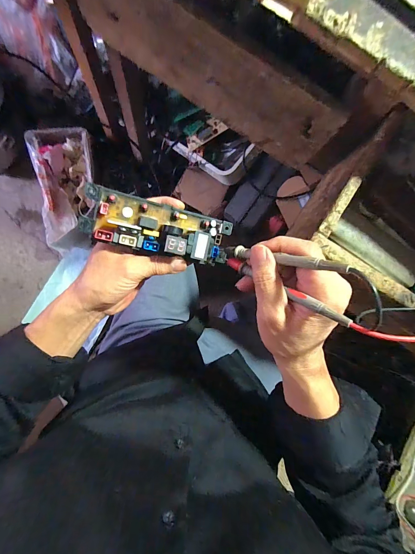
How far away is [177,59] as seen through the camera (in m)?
0.37

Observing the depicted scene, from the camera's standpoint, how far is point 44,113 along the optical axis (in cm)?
86.2

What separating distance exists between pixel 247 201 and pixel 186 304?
392mm

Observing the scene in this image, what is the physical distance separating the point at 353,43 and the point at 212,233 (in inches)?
8.22

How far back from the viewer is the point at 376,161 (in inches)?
15.54

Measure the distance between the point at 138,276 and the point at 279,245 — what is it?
0.474 feet

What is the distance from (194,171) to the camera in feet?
2.81

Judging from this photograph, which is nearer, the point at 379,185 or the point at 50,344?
the point at 50,344

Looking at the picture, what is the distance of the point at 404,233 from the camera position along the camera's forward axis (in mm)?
420

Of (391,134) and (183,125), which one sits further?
(183,125)

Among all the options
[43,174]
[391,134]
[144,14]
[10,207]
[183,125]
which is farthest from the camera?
[10,207]

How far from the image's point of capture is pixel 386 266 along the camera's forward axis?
38.9 centimetres

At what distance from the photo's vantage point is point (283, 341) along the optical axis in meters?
0.26

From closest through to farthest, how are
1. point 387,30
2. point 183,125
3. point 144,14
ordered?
1. point 387,30
2. point 144,14
3. point 183,125

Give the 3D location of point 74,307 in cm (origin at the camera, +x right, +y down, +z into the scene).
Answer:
(-14.2, 3.1, 28.3)

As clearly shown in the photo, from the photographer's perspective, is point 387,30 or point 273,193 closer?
point 387,30

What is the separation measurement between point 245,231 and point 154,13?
0.55 m

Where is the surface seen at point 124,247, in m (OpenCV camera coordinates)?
(-0.089, -0.031, 0.284)

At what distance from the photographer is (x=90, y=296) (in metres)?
0.28

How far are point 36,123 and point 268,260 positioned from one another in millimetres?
1016

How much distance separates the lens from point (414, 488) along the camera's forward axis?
634mm

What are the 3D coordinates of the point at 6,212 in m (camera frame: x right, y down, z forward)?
(-0.741, -0.238, 0.954)

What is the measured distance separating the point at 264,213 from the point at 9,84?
86.7 cm
